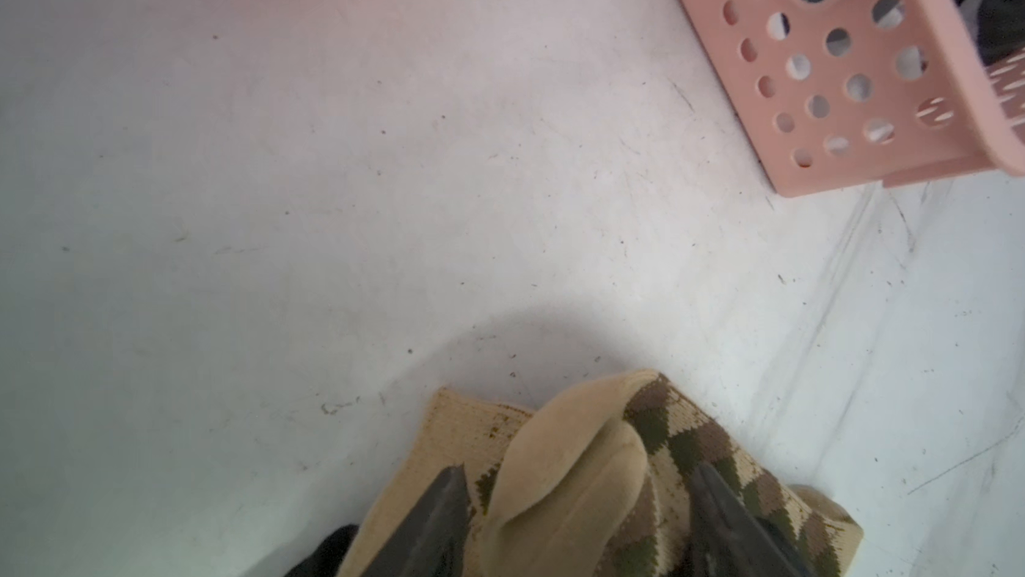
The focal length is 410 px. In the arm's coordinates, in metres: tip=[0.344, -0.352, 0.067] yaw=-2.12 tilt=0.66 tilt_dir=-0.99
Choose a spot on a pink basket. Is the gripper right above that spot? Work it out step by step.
Pink basket: pixel (968, 119)
Where the gripper would land: (519, 424)
Offset right in the image ≈ 0.098 m
Offset up in the image ≈ 0.082 m
Image right, in the arm's axes = (cos(yaw), sin(yaw)) = (cos(-2.12), sin(-2.12)) = (-0.522, -0.853)
Image up, in the arm's axes = (-sin(yaw), cos(yaw)) = (0.853, -0.522)
Move = offset right · image right + offset up · image up = 0.098 · (-0.522, -0.853) + 0.082 · (0.853, -0.522) = (0.019, -0.126) m
Target = tip + move = (0.344, -0.352) + (0.019, -0.126) = (0.363, -0.478) m
Distance to move = √(0.019² + (-0.126)²) = 0.127 m
Lined up (within 0.02 m)? 0.127 ≥ 0.02, so no
